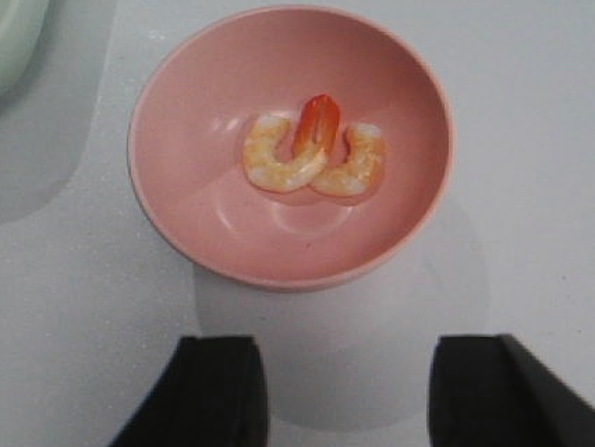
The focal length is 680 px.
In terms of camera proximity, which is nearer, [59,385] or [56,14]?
[59,385]

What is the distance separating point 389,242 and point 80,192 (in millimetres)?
160

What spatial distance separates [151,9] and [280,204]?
5.87 inches

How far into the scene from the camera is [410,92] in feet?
1.014

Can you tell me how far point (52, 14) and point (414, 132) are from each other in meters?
0.219

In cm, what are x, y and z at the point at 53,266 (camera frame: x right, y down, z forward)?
(-11.4, 2.0, 33.0)

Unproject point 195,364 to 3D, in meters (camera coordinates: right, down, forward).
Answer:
(-0.015, 0.021, 0.104)

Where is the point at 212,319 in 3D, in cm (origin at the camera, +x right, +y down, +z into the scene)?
(-3.8, 4.4, 31.6)

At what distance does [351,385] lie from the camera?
0.990ft

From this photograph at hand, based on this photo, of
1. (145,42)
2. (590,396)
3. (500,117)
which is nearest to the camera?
(590,396)

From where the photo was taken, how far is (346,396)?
11.80 inches

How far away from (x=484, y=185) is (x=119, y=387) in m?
0.195

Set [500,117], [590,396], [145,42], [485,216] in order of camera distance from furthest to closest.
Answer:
[145,42], [500,117], [485,216], [590,396]

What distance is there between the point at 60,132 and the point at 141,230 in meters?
0.072

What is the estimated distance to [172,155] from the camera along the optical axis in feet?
1.007

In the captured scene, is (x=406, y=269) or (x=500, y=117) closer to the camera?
(x=406, y=269)

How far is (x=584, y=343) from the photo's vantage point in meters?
0.305

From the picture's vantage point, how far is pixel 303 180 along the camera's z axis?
32.7cm

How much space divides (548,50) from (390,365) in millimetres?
197

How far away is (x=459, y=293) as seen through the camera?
31.6 centimetres

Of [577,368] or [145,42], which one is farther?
[145,42]

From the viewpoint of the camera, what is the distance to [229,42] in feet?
1.035

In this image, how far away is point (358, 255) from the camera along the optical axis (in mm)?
304
